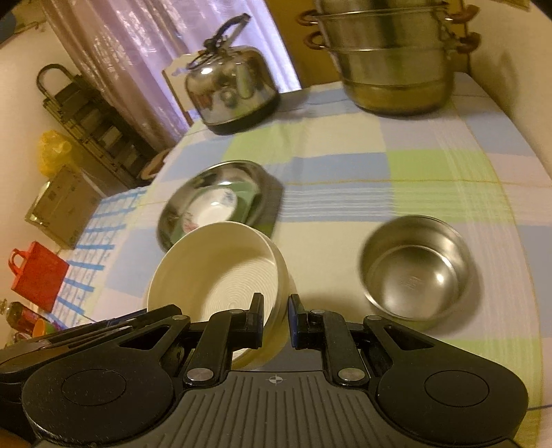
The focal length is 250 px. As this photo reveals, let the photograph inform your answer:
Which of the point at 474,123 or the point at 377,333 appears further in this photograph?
the point at 474,123

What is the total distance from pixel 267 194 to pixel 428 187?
9.25 inches

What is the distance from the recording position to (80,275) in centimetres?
106.2

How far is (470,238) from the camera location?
0.799 ft

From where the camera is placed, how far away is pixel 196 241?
192 millimetres

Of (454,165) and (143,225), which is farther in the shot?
(143,225)

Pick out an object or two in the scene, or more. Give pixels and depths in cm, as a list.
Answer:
- small stainless steel bowl (416, 269): 25.3 cm
- pastel checked tablecloth (345, 165): 39.4 cm

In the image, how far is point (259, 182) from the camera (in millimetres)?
408

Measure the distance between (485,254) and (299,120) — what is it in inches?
18.17

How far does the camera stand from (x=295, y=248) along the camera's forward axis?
13.25 inches

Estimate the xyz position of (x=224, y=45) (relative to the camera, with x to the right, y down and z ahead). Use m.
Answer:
(-0.114, -0.434, 0.452)

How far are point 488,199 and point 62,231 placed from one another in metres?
1.91

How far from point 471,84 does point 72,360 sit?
0.77 metres

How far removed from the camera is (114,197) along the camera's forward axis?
140.4 cm

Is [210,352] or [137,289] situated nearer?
[210,352]

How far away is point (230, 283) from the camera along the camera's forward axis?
20.1 centimetres

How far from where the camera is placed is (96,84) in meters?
1.57

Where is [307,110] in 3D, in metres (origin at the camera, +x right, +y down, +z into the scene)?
(0.076, -0.303, 0.554)
